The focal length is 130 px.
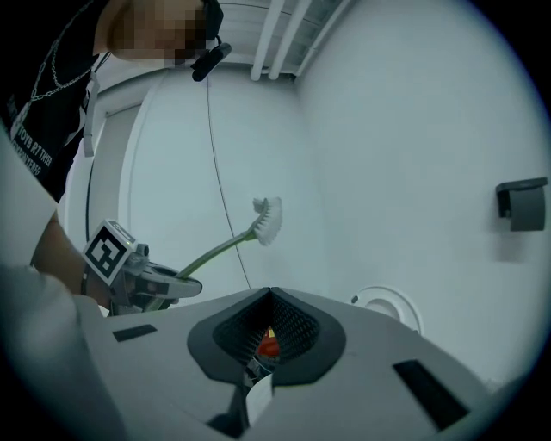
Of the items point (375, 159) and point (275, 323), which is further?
point (375, 159)

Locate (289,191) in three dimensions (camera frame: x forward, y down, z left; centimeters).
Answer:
(93.0, -22.7, -10.6)

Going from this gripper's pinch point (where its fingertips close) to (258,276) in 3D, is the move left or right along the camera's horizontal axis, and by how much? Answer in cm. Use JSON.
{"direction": "left", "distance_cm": 10.3}

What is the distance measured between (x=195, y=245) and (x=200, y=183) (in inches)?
15.75

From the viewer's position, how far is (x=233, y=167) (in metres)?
0.820

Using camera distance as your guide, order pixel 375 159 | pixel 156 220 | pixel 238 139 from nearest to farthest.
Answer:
1. pixel 375 159
2. pixel 156 220
3. pixel 238 139

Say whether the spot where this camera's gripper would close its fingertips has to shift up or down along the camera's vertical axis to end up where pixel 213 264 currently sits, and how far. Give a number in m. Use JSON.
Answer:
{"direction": "down", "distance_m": 0.208}

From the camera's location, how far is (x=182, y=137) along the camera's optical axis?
2.355ft

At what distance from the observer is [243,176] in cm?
83.6

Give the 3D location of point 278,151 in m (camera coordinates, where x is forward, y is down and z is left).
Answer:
(0.921, -0.546, -0.026)

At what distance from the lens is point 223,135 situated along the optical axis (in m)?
0.804

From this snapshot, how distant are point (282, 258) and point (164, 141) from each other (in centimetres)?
121.4

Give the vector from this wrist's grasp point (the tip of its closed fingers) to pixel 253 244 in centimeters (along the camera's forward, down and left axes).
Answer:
(72.9, 8.6, 13.3)

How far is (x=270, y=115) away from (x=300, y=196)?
0.744 meters

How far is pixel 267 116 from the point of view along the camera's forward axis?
910mm

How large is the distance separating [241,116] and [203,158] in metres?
0.469

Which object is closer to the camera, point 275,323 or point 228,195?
point 275,323

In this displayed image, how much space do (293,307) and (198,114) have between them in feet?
4.185

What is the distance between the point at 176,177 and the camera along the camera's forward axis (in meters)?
0.707

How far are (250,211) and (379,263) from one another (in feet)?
2.737

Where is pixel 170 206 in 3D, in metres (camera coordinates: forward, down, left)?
(0.694, -0.105, 0.658)

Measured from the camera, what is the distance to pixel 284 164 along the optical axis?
0.928 m

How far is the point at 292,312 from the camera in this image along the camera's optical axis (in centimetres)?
7.5

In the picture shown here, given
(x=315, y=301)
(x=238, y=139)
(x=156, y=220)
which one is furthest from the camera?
(x=238, y=139)

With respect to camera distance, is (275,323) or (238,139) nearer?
(275,323)

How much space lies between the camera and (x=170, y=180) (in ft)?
2.286

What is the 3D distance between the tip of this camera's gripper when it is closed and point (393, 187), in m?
0.729
